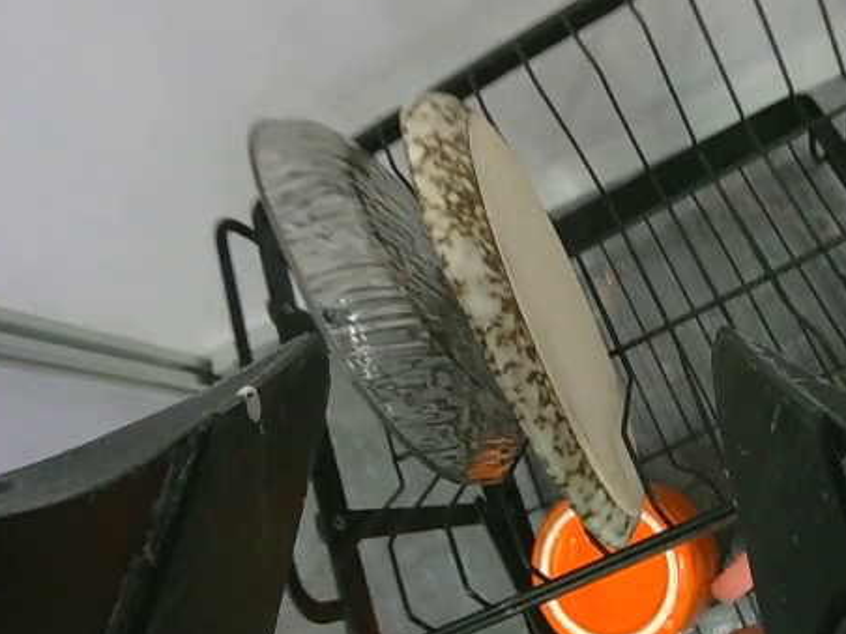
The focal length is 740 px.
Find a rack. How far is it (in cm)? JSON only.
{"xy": [764, 156], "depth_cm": 48.1}
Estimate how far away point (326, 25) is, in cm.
38.4
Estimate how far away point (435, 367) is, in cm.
21.3
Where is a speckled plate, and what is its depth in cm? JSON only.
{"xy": [510, 272], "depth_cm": 21.5}
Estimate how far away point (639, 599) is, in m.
0.352
